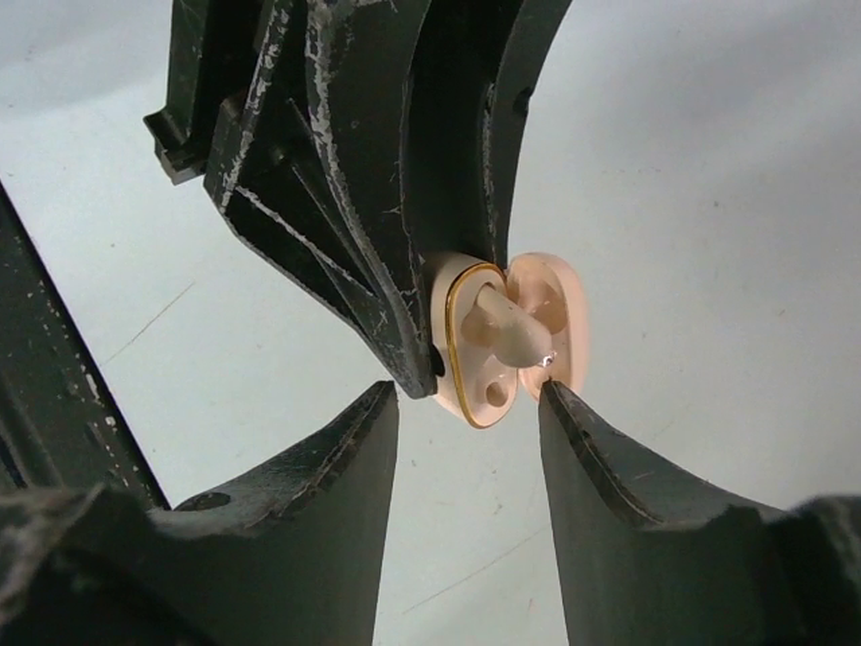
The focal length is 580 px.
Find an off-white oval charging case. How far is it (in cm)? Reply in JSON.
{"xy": [510, 319], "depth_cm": 15.2}
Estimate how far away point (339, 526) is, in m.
0.08
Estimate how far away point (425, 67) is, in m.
0.14
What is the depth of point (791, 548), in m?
0.04
